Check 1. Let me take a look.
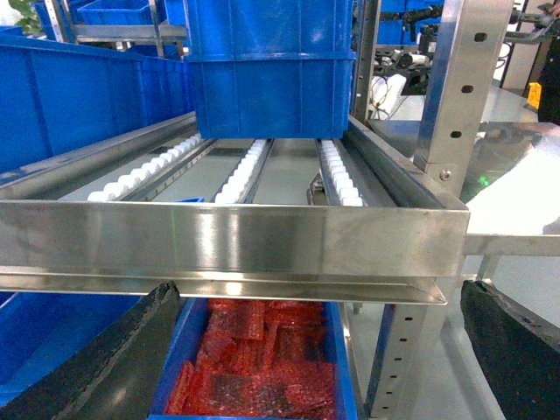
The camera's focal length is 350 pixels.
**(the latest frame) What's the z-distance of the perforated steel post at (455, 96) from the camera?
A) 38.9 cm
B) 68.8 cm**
A

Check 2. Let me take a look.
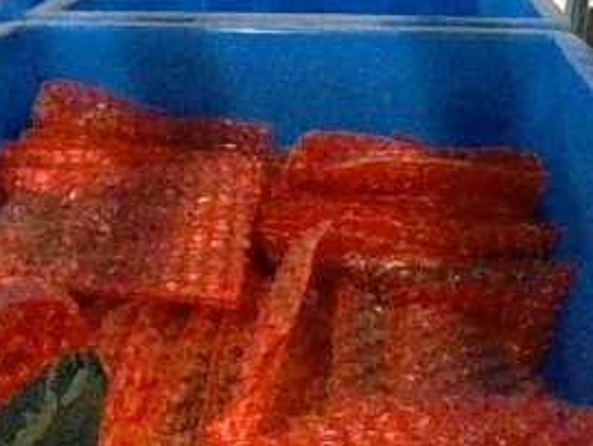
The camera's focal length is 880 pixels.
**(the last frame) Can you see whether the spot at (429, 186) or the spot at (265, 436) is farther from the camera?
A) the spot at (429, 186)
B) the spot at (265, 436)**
A

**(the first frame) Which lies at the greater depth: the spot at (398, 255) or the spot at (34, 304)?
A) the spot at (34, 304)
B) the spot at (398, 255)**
A

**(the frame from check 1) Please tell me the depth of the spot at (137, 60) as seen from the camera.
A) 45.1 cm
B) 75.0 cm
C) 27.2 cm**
B

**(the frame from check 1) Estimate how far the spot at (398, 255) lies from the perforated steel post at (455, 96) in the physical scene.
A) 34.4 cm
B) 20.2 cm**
B

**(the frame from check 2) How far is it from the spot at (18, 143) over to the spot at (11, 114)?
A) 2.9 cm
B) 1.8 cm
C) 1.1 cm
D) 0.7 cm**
A

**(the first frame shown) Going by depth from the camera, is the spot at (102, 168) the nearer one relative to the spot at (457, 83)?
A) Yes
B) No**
B

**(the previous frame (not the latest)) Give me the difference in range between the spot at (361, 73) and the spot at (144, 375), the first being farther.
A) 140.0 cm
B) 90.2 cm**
B

